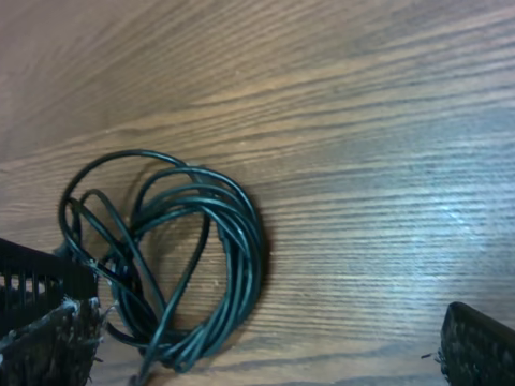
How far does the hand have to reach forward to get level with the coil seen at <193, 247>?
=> 12.6 centimetres.
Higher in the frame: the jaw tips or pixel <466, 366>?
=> The jaw tips.
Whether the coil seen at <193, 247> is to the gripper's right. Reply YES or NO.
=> NO.
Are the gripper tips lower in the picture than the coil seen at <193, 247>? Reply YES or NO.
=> YES.
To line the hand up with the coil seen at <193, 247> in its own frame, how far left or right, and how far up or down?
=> Left: 5.6 centimetres; down: 6.1 centimetres.
